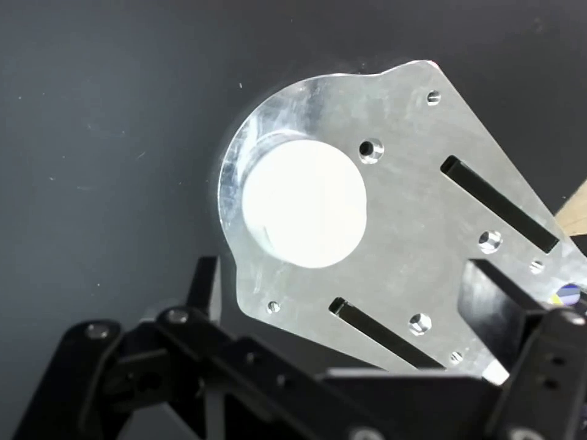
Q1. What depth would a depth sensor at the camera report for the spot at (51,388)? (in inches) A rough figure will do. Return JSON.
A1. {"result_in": 3}

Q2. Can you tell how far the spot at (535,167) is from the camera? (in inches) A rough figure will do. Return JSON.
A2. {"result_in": 12}

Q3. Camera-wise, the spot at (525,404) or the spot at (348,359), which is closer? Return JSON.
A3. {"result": "spot at (525,404)"}

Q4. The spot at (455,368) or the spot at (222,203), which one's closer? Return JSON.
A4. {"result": "spot at (222,203)"}

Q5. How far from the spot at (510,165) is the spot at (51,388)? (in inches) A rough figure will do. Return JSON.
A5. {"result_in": 11}

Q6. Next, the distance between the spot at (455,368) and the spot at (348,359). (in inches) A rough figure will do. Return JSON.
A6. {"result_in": 3}

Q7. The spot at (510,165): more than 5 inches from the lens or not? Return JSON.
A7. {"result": true}

